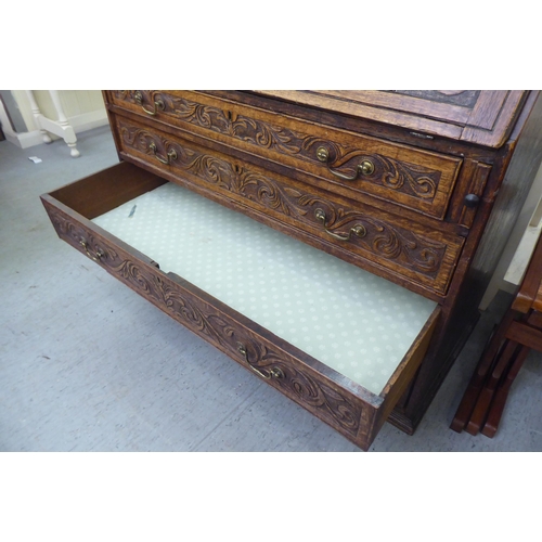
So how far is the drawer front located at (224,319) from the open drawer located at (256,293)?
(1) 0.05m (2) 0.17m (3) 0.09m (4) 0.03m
2

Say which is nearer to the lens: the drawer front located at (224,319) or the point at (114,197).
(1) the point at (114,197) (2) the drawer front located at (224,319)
2

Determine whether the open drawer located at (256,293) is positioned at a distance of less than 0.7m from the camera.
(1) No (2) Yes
1

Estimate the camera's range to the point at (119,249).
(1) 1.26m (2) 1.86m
1

